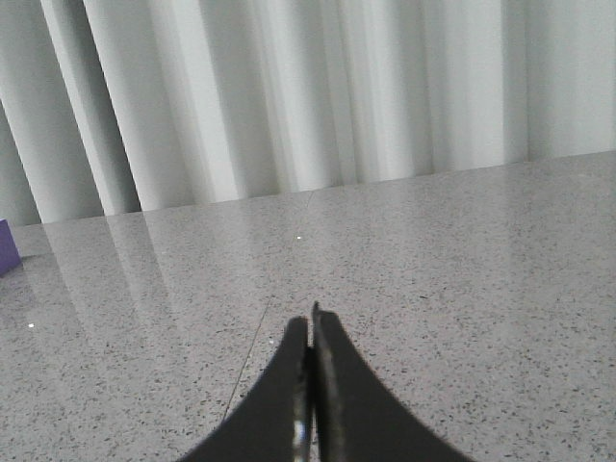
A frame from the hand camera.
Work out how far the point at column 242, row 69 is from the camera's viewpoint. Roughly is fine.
Approximately 69 centimeters.

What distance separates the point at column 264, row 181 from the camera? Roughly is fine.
74 centimeters.

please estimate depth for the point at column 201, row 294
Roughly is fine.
43 centimeters or so.

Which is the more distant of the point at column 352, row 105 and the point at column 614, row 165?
The point at column 352, row 105, I'd say.

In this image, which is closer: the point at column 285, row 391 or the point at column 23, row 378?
Pretty sure it's the point at column 285, row 391.

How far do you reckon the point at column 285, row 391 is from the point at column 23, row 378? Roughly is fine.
About 34 centimeters apart.

